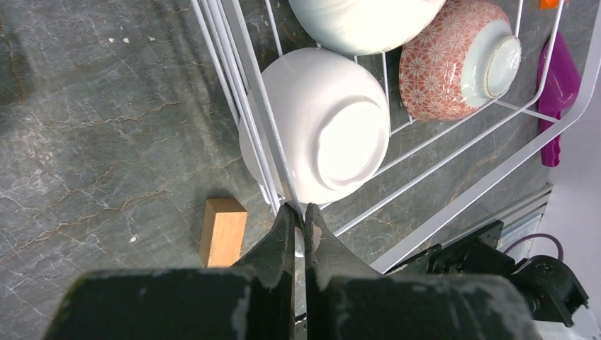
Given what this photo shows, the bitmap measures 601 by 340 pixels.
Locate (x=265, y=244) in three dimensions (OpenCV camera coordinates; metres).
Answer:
(-0.012, 0.022, 0.094)

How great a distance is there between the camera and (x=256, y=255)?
85 millimetres

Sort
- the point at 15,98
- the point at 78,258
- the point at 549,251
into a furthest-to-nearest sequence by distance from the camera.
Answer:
the point at 549,251 → the point at 78,258 → the point at 15,98

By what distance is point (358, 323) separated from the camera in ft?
0.10

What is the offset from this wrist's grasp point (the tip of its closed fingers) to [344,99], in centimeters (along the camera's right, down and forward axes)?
(2.5, -6.1, 3.1)

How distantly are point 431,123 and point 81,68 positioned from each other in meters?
0.33

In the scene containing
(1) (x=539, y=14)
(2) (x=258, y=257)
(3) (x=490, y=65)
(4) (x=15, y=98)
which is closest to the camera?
(2) (x=258, y=257)

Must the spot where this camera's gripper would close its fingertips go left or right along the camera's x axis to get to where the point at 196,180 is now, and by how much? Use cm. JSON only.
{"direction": "left", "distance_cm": 7.9}

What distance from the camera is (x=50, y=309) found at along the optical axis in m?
0.20

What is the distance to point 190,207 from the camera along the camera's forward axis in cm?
23.1

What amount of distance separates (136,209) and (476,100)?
285mm

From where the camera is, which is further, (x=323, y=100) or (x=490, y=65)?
(x=490, y=65)

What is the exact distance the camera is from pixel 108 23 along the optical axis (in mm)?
168

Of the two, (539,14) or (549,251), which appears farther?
(549,251)

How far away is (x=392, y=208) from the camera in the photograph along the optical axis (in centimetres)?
37.0

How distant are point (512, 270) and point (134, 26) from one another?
0.54 metres

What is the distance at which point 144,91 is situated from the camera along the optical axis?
18.8cm

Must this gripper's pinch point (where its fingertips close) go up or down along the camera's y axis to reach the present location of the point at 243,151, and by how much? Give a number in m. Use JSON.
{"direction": "up", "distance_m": 0.031}

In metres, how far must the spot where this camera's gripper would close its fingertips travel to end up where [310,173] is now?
0.04

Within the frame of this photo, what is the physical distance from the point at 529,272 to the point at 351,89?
408mm

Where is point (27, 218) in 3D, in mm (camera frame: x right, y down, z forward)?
(-164, 28, 179)

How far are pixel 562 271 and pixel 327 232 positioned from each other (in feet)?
1.56

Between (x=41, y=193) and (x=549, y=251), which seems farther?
(x=549, y=251)

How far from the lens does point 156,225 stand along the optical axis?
0.22 m

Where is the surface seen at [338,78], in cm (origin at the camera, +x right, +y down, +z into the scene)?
(2.0, -5.5, 18.2)

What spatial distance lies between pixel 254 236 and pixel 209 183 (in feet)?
0.23

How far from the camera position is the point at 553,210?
0.67 meters
